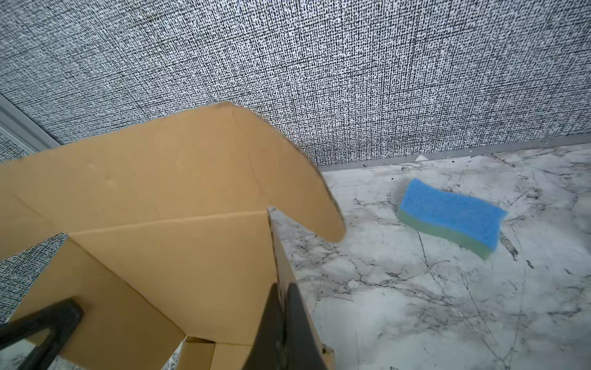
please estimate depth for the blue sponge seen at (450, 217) Roughly 26.9 centimeters.
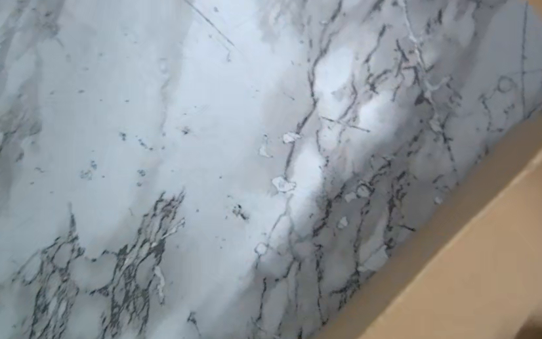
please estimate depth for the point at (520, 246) Roughly 16.9 centimeters.
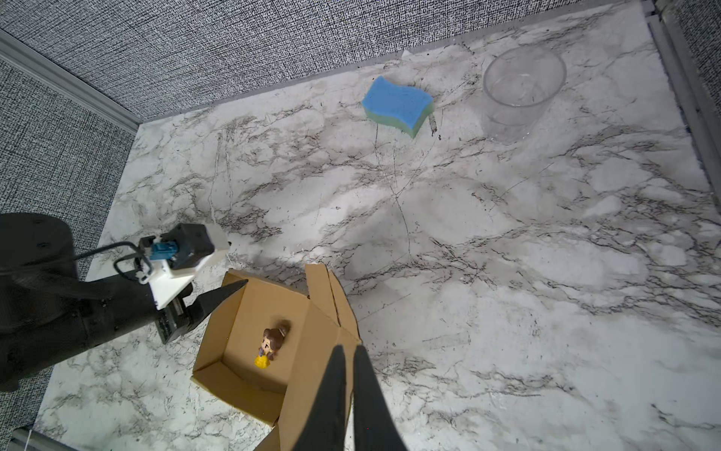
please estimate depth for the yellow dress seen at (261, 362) Roughly 37.5 centimeters.
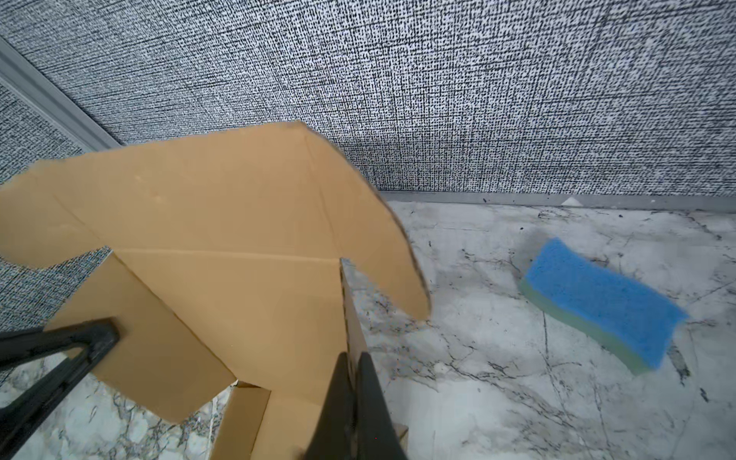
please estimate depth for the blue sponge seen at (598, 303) Roughly 24.6 centimeters.
